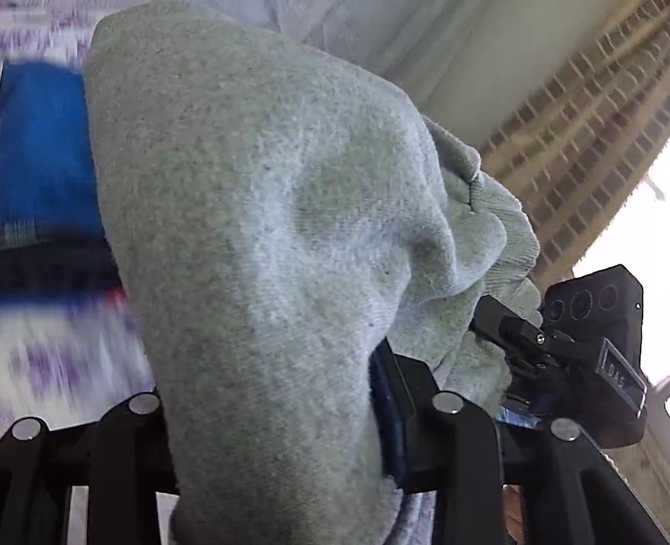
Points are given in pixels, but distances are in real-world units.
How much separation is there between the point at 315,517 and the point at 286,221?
6.2 cm

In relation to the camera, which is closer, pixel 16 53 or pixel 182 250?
pixel 182 250

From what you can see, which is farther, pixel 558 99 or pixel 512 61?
pixel 512 61

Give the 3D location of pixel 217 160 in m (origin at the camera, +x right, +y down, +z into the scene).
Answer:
(-0.024, -0.023, 0.076)

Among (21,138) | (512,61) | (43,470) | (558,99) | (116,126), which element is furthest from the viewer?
(512,61)

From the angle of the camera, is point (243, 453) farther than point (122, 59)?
No

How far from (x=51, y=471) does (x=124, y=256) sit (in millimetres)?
51

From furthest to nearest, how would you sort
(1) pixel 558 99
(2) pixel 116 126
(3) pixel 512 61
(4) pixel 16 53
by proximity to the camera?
(3) pixel 512 61 > (1) pixel 558 99 > (4) pixel 16 53 > (2) pixel 116 126

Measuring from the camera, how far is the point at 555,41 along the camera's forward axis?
82.4 centimetres

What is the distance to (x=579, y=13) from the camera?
0.774m

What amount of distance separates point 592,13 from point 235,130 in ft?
3.931

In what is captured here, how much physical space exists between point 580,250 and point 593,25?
0.613m

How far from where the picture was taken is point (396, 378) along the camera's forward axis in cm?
9.2

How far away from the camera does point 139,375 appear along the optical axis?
0.290 m

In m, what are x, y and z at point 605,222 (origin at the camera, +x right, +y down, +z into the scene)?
(0.630, -0.095, 0.769)

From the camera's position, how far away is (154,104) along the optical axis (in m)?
0.081

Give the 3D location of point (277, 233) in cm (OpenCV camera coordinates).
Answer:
(-1.2, -0.8, 8.1)

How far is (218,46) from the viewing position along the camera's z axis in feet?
0.295

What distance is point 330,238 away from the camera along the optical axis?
0.297ft

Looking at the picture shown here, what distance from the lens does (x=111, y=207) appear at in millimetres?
80

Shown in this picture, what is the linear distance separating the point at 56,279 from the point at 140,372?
113 millimetres

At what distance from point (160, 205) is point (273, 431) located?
4.9 cm

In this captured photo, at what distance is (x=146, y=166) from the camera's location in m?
0.076
